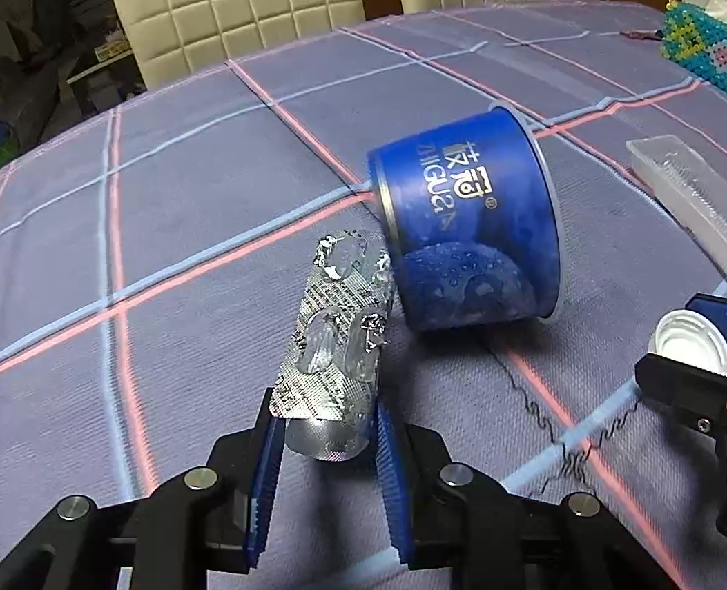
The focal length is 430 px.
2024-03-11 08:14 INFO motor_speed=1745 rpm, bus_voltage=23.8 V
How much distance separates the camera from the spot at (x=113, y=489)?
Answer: about 13.3 centimetres
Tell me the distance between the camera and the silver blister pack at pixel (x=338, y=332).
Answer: about 11.6 centimetres
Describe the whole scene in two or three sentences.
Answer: A black gripper with blue inner pads holds a used silver blister pack above a plaid cloth. A blue paper cup lies on its side next to it, with a clear plastic item and part of another black device on the right. A padded cream surface and a dark area are visible in the background.
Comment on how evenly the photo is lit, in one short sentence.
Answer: The cloth in front is fairly well lit, while the upper left background is dark.
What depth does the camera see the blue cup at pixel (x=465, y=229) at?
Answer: about 11.7 centimetres
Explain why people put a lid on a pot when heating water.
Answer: A lid traps heat and steam, so the water boils sooner.
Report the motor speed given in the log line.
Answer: 1745 rpm
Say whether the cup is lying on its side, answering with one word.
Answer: Yes
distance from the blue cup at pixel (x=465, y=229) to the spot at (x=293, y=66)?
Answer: about 36.8 centimetres
